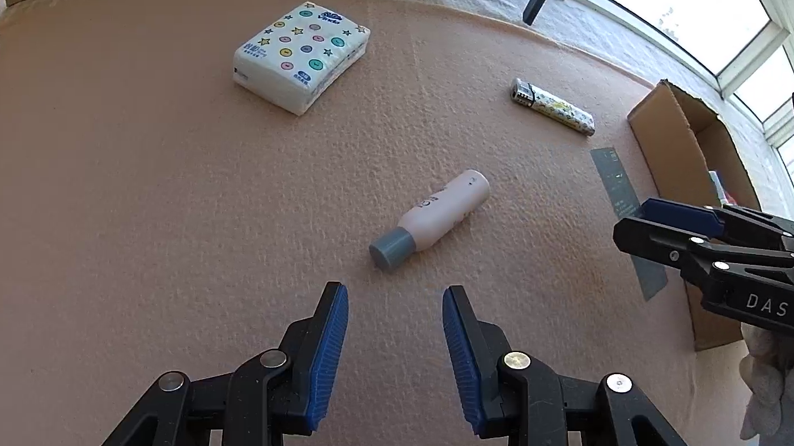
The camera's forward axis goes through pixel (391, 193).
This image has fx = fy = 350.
pos of the star-print tissue pack relative to cam, x right, y down, z forward, in cm
-5.4, -8.0, 17.6

In the camera's frame, with x right, y down, z forward, what is the (x, y, z) position of the small white bottle in cm?
1.4, 1.0, 16.2

